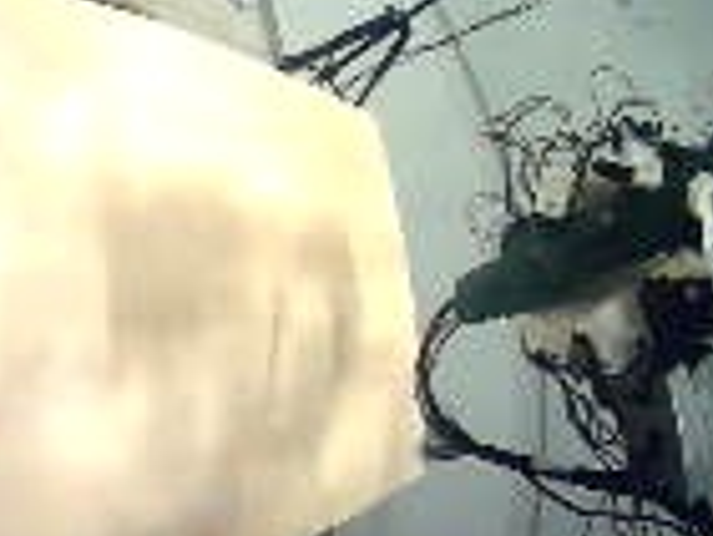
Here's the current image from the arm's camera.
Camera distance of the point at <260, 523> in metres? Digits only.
0.433
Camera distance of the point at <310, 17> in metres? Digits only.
1.611
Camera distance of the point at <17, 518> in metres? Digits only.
0.204
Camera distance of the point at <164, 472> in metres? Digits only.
0.339
